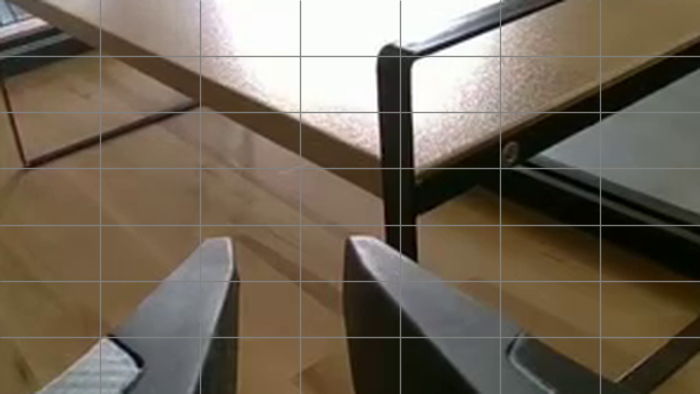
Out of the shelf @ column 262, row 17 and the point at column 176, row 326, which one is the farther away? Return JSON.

{"result": "shelf @ column 262, row 17"}

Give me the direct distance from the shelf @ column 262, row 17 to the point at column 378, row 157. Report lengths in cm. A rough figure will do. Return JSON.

{"result_cm": 15}

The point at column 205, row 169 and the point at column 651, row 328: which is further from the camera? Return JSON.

{"result": "point at column 205, row 169"}

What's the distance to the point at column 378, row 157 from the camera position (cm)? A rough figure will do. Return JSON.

{"result_cm": 20}

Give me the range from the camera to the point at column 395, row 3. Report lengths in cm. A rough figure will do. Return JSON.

{"result_cm": 33}

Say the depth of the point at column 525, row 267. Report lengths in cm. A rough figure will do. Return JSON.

{"result_cm": 42}

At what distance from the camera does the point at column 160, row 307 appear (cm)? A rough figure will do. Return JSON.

{"result_cm": 8}

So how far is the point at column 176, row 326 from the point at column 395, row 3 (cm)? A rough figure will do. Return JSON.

{"result_cm": 27}

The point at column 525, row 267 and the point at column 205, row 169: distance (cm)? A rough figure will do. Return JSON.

{"result_cm": 23}

